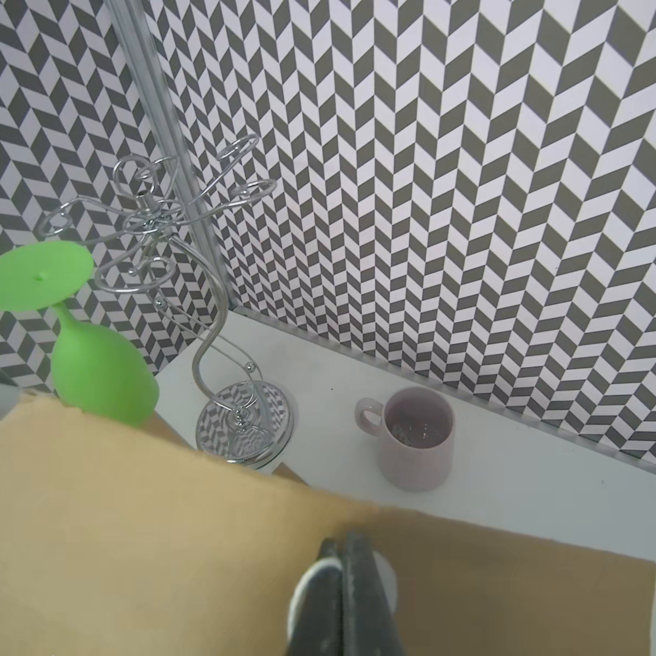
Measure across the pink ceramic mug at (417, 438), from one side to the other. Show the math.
Physical size ≈ 9.9 cm
Edges: (377, 448), (453, 430)
Size in the image = √((453 − 377)² + (448 − 430)²) = 78 px
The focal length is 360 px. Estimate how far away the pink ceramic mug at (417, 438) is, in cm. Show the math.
Distance from the camera = focal length × physical size ÷ size in the image = 360 × 9.9 ÷ 78 = 45.7 cm
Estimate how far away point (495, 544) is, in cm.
9.3
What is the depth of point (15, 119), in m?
0.445
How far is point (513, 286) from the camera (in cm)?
43.9
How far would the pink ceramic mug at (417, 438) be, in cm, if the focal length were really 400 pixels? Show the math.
Distance from the camera = focal length × physical size ÷ size in the image = 400 × 9.9 ÷ 78 = 50.8 cm
